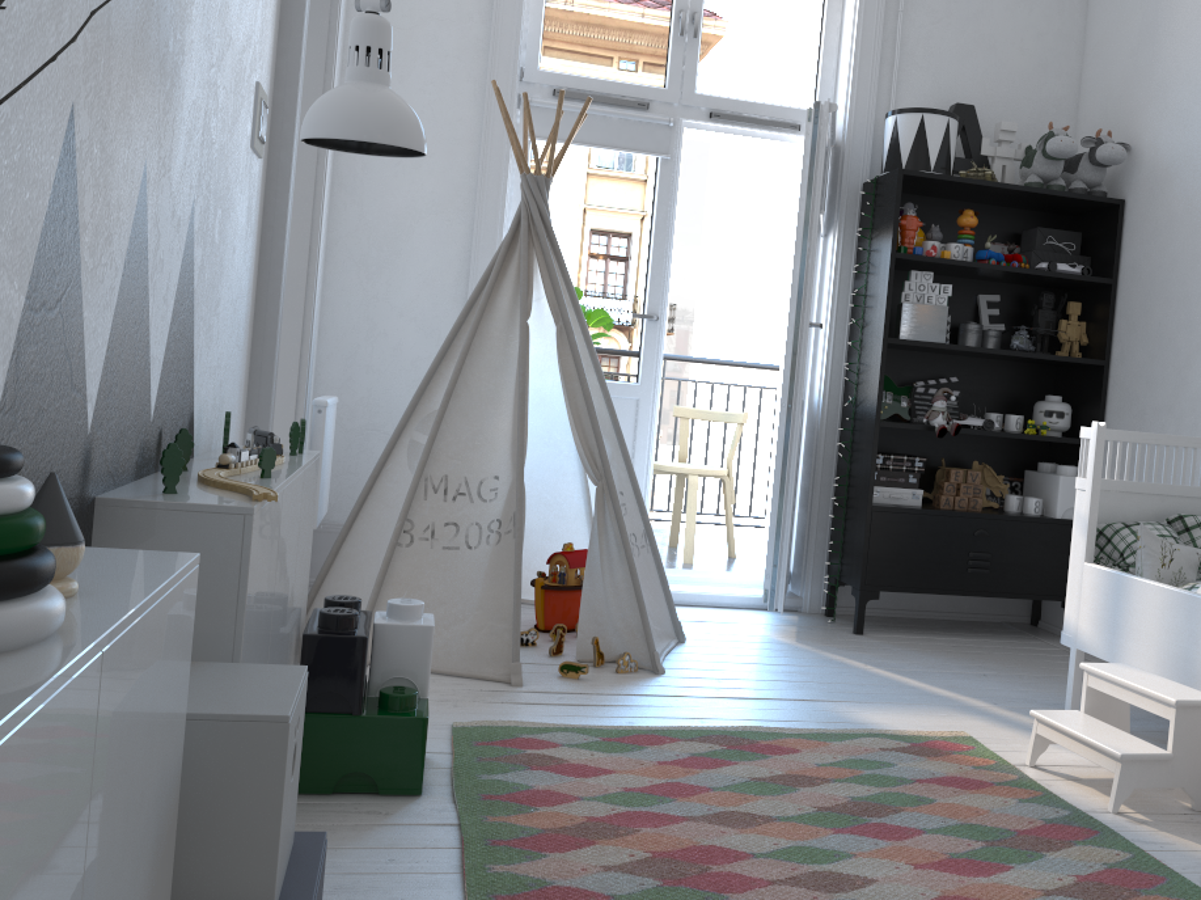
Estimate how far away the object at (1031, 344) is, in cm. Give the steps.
Endpoints: (980, 335), (1058, 342)
Physical span ≈ 29.8 cm
Span in the image = √((1058 − 980)² + (342 − 335)²) = 78 px
Focal length ≈ 1160 px
Depth = focal length × physical span / span in the image = 1160 × 29.8 / 78 = 443.2 cm
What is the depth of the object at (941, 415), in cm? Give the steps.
Endpoints: (940, 388), (940, 436)
Physical span ≈ 17.6 cm
Span in the image = 436 − 388 = 48 px
Depth = focal length × physical span / span in the image = 1160 × 17.6 / 48 = 425.3 cm
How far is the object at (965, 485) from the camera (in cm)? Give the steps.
Endpoints: (933, 485), (1010, 485)
Physical span ≈ 29.7 cm
Span in the image = 1010 − 933 = 77 px
Depth = focal length × physical span / span in the image = 1160 × 29.7 / 77 = 447.4 cm
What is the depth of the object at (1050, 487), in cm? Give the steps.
Endpoints: (1049, 463), (1049, 517)
Physical span ≈ 20.8 cm
Span in the image = 517 − 463 = 54 px
Depth = focal length × physical span / span in the image = 1160 × 20.8 / 54 = 446.8 cm
